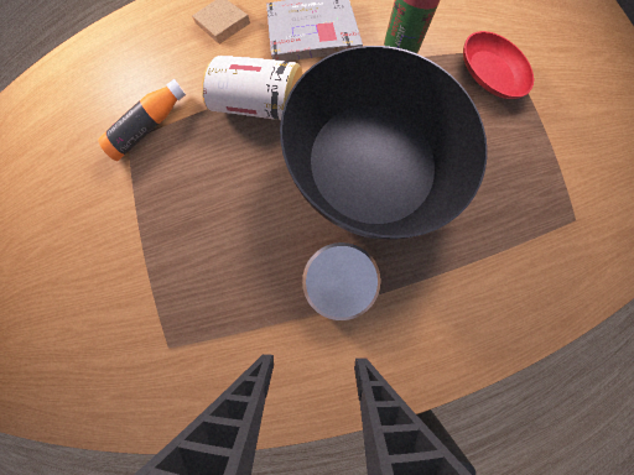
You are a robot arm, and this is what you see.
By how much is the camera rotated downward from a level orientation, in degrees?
Roughly 85 degrees
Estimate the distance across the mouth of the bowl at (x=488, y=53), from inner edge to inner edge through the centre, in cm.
Roughly 11.6 cm
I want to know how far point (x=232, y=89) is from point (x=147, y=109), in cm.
Roughly 13.0 cm
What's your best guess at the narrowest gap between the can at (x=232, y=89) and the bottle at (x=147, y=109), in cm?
Roughly 4.7 cm
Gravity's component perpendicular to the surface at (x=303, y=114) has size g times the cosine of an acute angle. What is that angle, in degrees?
Roughly 76 degrees
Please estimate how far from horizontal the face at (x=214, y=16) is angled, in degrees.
Roughly 0 degrees
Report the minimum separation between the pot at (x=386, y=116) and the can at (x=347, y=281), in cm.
Roughly 1.4 cm
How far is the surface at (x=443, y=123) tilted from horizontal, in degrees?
Roughly 73 degrees
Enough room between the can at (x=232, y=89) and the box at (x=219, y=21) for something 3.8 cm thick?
Yes
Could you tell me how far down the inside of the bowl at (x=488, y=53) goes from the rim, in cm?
Roughly 2.7 cm
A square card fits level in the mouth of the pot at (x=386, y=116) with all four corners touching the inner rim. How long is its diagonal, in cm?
Roughly 20.2 cm
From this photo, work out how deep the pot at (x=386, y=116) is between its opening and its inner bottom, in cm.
Roughly 9.5 cm
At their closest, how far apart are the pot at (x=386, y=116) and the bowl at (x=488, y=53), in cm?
Roughly 9.9 cm
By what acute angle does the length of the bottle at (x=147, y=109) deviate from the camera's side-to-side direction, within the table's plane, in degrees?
Roughly 37 degrees
